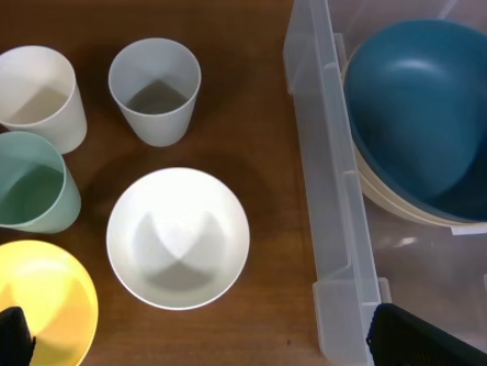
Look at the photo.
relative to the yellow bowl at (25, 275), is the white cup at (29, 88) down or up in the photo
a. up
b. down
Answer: a
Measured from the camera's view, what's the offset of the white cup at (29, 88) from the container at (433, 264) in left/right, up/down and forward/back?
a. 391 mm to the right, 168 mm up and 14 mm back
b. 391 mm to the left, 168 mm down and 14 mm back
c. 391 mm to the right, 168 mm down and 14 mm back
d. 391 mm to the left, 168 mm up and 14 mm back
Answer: d
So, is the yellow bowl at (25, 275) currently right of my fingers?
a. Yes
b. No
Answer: b
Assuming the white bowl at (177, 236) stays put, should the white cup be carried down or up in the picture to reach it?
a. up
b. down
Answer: b
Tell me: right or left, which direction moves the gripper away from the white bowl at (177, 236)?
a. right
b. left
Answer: a
